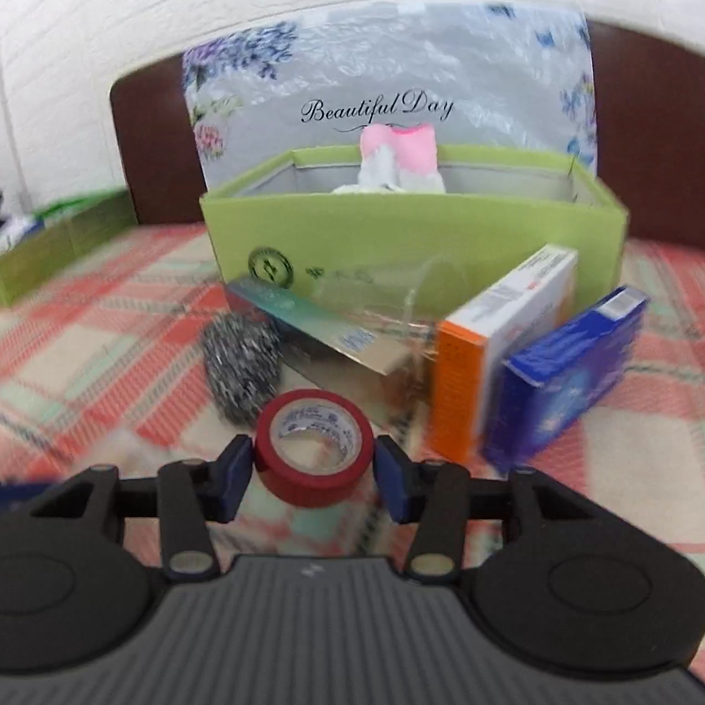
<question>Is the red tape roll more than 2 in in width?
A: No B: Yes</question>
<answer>A</answer>
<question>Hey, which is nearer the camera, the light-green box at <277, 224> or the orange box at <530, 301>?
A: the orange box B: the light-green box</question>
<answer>A</answer>
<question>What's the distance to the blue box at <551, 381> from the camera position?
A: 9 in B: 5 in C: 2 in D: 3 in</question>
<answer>B</answer>
